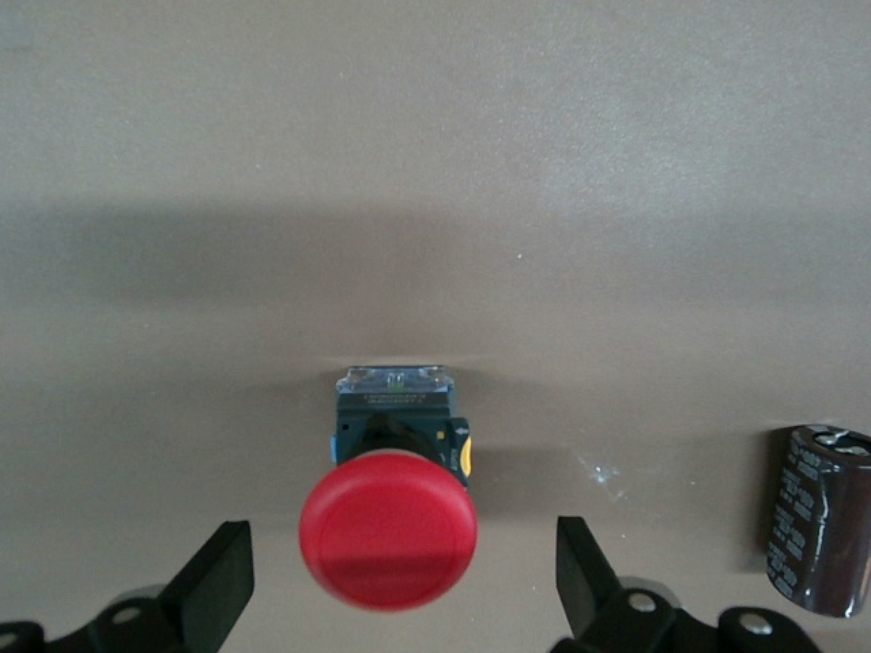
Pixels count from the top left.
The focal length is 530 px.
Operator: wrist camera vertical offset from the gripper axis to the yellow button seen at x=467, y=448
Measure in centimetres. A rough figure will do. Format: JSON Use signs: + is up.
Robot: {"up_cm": 3}
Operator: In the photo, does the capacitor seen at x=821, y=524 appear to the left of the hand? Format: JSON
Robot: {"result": false}
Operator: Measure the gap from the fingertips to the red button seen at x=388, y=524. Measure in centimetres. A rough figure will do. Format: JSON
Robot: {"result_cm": 6}
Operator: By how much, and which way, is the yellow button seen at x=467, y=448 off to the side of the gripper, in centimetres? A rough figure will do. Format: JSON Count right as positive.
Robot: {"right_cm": 2}
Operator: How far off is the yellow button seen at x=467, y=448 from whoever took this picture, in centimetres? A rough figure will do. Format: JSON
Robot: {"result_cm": 15}
